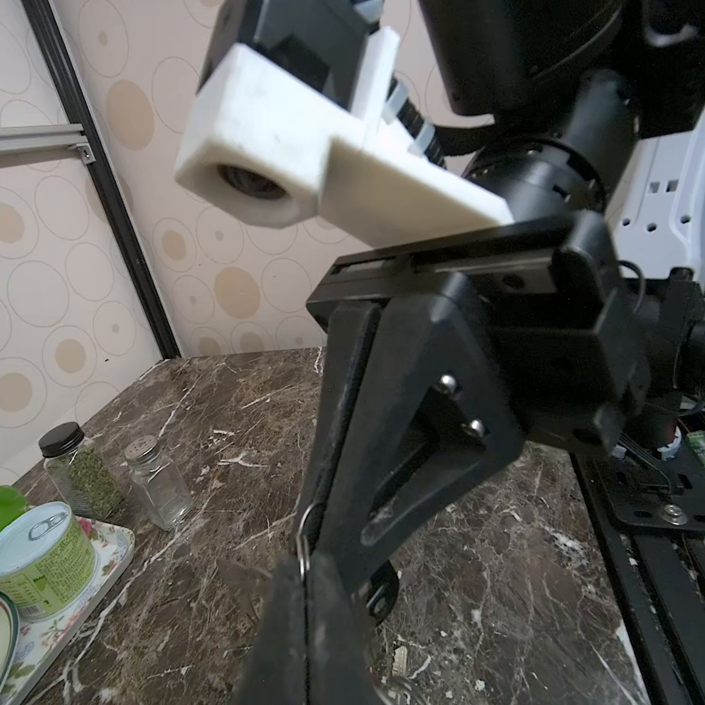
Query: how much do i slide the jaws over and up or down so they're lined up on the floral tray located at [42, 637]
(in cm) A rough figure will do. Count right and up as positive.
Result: -22, -27
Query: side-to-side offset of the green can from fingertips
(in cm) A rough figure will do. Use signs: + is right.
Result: -22
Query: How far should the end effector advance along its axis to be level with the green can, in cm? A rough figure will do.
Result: 17
